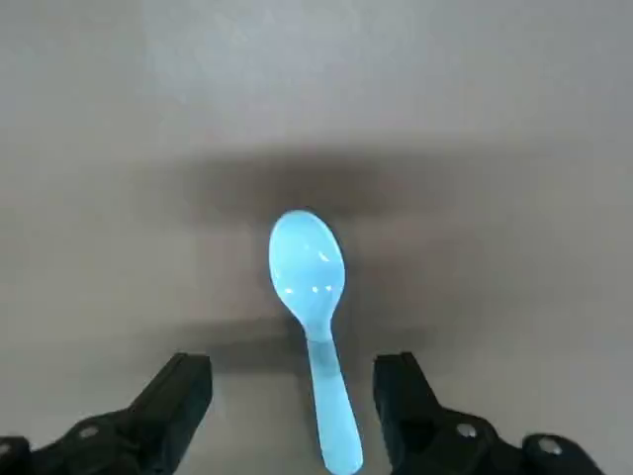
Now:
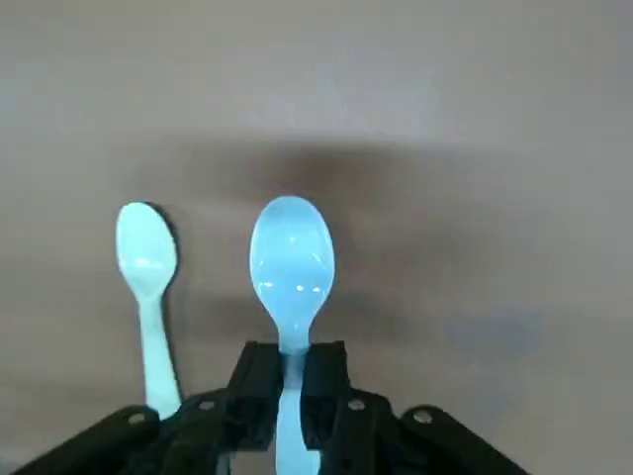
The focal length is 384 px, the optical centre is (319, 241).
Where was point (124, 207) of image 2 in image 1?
out of view
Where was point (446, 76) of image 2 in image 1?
out of view
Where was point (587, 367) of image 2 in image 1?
out of view
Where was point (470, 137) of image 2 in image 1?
out of view
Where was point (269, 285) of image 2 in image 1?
moved
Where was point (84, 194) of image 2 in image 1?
out of view
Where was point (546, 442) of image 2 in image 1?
out of view
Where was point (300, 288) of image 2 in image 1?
moved
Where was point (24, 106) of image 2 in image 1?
out of view
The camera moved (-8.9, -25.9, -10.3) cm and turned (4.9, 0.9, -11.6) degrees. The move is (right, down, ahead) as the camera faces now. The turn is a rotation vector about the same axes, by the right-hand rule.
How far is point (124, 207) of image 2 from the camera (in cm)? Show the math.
In image 1: out of view, so can't triangulate
Depth by eye ≈ 20.6 cm
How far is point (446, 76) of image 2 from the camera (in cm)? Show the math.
In image 1: out of view, so can't triangulate
Depth by eye ≈ 18.4 cm
